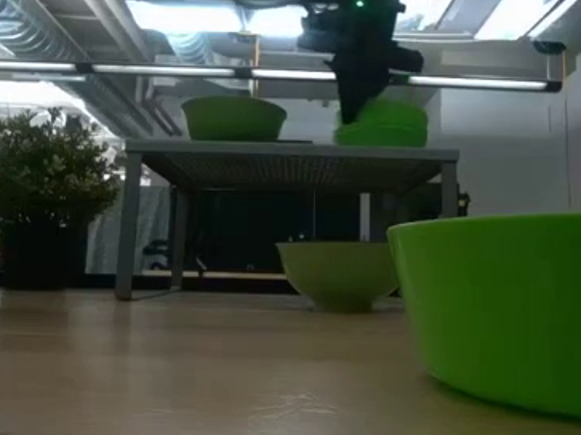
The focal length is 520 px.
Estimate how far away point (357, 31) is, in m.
0.584
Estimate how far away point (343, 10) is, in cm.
59.7
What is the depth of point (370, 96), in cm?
62.4
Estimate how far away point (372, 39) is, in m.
0.577
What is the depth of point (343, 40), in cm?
53.3
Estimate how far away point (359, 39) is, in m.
0.585
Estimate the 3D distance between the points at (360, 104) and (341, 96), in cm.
2.7
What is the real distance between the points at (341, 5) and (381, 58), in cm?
7.8
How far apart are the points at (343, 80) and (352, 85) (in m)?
0.015
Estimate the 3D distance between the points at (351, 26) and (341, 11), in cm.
2.3
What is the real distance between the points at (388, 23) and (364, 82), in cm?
6.9
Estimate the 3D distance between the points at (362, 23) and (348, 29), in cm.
2.0
